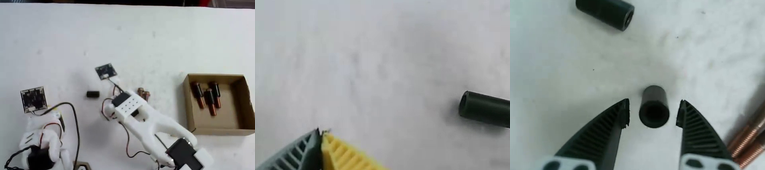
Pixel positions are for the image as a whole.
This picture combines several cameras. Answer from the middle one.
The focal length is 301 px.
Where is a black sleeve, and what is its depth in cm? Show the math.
Location: (489, 109)
Endpoints: (487, 123), (493, 97)
Apparent span = √((493 − 487)² + (123 − 97)²) = 27 px
True span ≈ 1.9 cm
Depth = focal length × true span / apparent span = 301 × 1.9 / 27 = 21.2 cm
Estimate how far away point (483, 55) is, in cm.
24.3
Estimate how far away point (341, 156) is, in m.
0.12
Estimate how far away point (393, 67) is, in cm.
24.8
